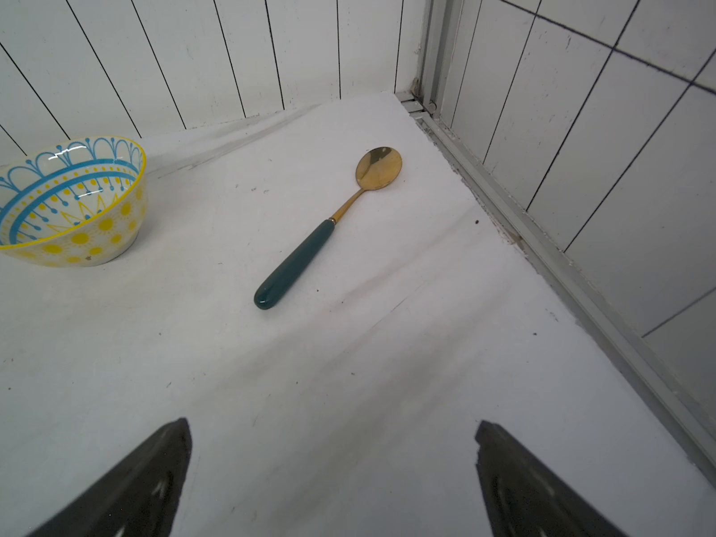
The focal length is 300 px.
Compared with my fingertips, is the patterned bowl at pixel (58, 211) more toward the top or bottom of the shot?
top
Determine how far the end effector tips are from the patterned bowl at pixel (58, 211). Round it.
roughly 12 inches
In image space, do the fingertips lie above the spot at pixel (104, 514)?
yes
